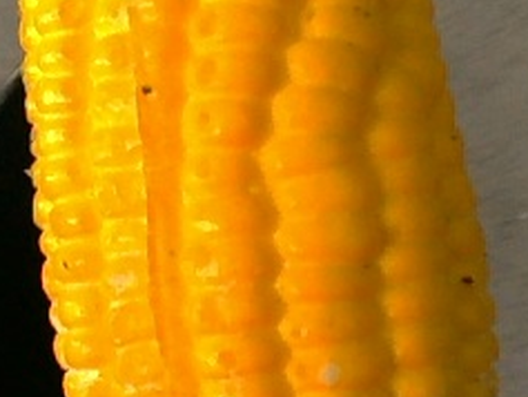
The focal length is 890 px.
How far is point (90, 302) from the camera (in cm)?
8.4
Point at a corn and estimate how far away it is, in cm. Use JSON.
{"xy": [268, 264], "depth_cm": 7.3}
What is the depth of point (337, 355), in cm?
7.3
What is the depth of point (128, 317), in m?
0.080
